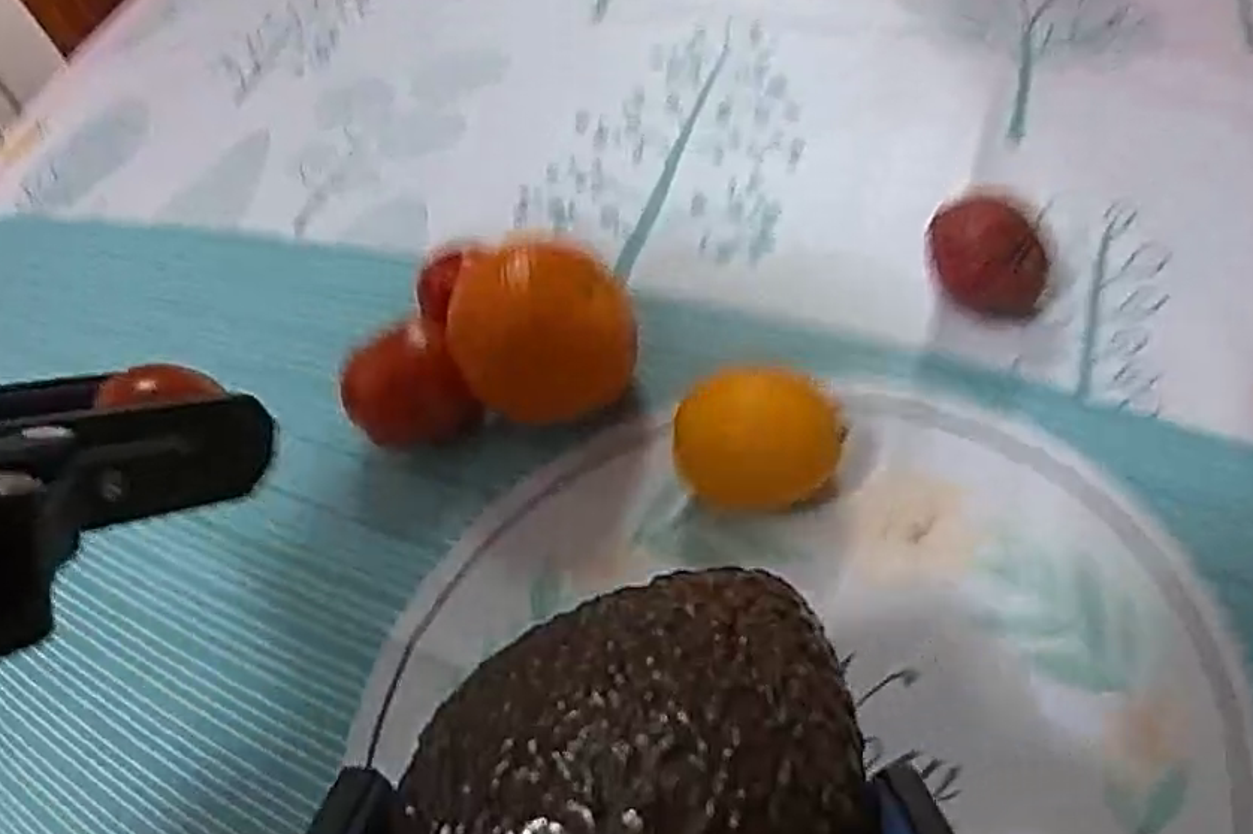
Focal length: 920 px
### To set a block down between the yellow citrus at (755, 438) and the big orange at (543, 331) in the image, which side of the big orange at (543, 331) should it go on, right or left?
right

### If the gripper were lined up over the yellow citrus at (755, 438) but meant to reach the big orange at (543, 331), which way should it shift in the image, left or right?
left

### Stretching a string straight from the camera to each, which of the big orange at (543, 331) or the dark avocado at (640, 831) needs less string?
the dark avocado

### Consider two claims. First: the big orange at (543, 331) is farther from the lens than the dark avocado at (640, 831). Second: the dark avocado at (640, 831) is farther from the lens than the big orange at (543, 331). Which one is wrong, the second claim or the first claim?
the second claim

